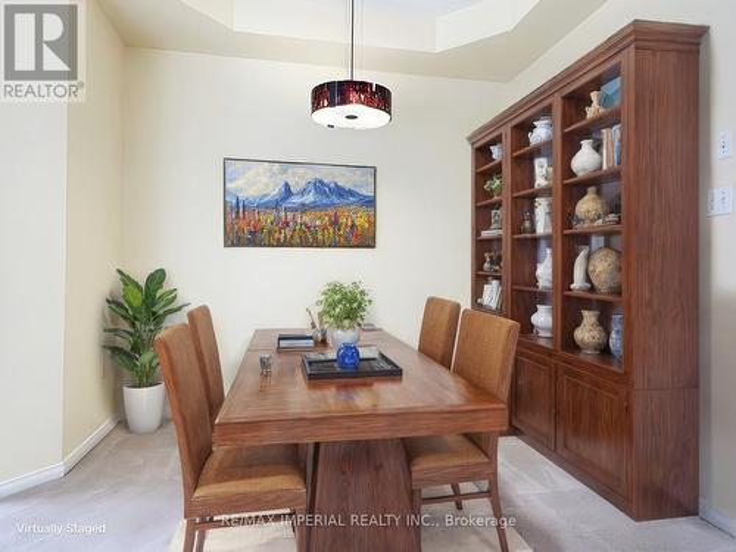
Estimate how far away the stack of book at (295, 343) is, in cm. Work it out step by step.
Edge pixels: (276, 342), (314, 342)
Real span ≈ 22.5 cm
Span in pixels = 314 − 276 = 38 px
Focal length ≈ 430 px
Depth = focal length × real span / span in pixels = 430 × 22.5 / 38 = 254.6 cm
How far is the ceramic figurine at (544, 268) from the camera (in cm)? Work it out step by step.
Edge pixels: (545, 247), (545, 289)
Real span ≈ 27.7 cm
Span in pixels = 289 − 247 = 42 px
Depth = focal length × real span / span in pixels = 430 × 27.7 / 42 = 283.6 cm
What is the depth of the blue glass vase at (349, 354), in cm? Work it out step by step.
Edge pixels: (348, 343), (348, 369)
Real span ≈ 11.4 cm
Span in pixels = 369 − 343 = 26 px
Depth = focal length × real span / span in pixels = 430 × 11.4 / 26 = 188.5 cm
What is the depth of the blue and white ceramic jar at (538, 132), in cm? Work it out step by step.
Edge pixels: (541, 116), (541, 142)
Real span ≈ 16.7 cm
Span in pixels = 142 − 116 = 26 px
Depth = focal length × real span / span in pixels = 430 × 16.7 / 26 = 276.2 cm
